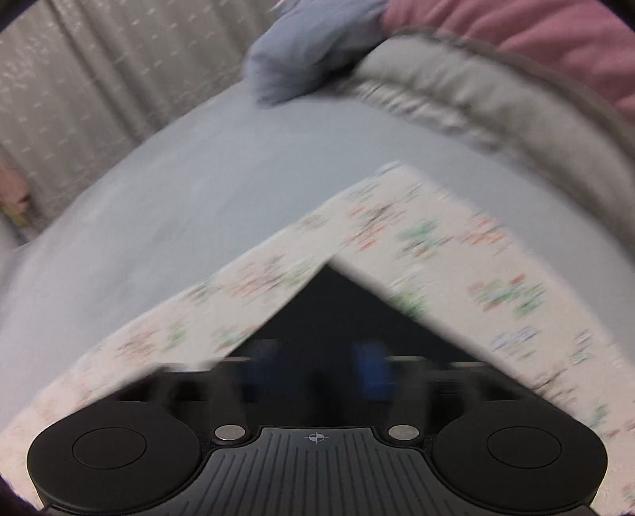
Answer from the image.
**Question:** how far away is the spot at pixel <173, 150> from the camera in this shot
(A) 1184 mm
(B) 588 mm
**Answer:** B

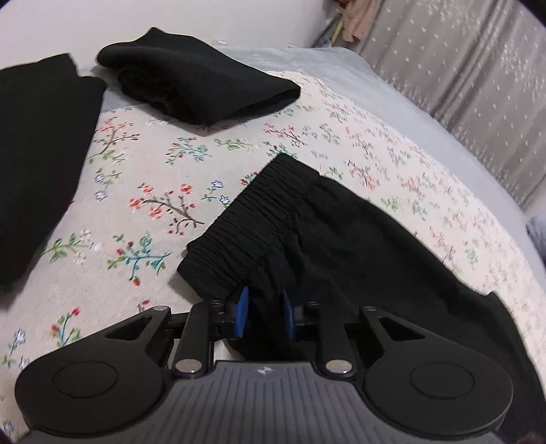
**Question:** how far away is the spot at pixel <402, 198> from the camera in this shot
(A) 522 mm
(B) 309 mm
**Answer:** B

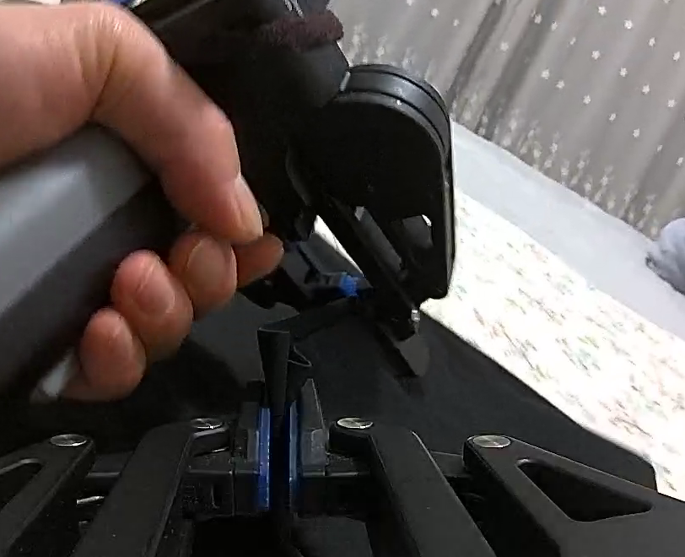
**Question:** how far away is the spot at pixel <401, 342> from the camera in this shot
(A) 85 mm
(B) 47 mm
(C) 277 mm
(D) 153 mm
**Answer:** C

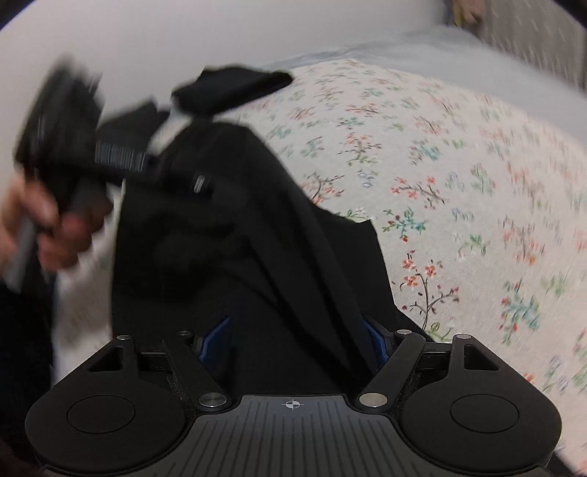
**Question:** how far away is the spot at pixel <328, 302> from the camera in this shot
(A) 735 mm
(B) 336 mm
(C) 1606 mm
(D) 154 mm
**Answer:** D

